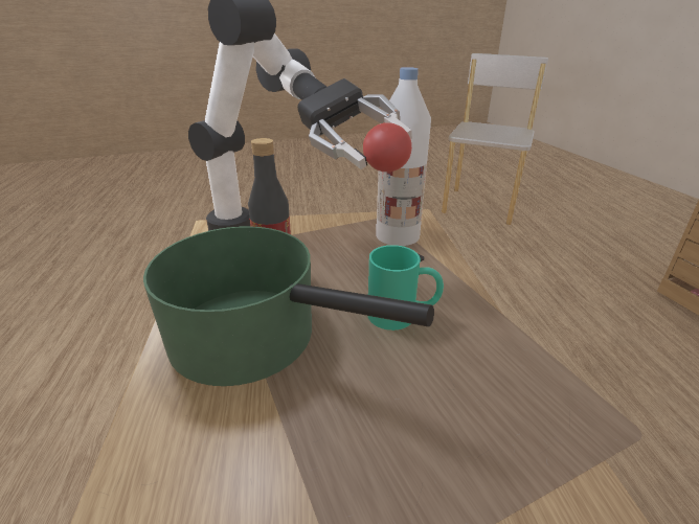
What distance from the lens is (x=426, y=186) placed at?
2.893 m

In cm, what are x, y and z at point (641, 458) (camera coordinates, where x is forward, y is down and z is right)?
(115.6, 54.5, 81.4)

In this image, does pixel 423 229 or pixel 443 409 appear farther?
pixel 423 229

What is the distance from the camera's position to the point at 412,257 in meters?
0.597

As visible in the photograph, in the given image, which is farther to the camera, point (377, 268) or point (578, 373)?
point (578, 373)

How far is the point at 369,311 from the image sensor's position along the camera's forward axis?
439mm

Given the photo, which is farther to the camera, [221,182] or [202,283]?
[221,182]

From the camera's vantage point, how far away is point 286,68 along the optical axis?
0.710 meters

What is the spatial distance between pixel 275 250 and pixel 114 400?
104.3cm

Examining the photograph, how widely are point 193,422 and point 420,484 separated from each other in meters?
0.251

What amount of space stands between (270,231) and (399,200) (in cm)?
25.9

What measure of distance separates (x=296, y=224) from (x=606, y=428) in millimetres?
638

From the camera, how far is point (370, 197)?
272.9 centimetres

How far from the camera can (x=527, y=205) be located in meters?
2.630

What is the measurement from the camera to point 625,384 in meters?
1.382

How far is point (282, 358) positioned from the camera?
1.734ft

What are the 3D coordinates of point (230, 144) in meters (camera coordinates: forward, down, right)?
(0.759, -0.211, -0.211)
